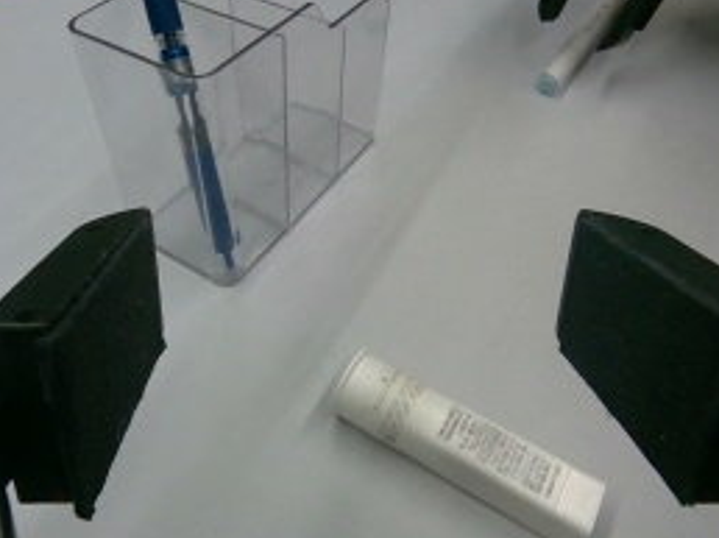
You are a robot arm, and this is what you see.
Judging by depth from the camera, is the white marker pen at pixel column 578, row 51 closer or farther than the white tube? Answer: Farther.
Compared to the blue pen at pixel column 176, row 73, does the white tube lie to the left or the right in this wrist-camera image? Answer: Right.
one word, left or right: which side of the white tube is the white marker pen at pixel column 578, row 51 on in the picture? Answer: Right.
camera-relative depth of the white marker pen at pixel column 578, row 51 versus the blue pen at pixel column 176, row 73: farther or closer? Answer: Farther.
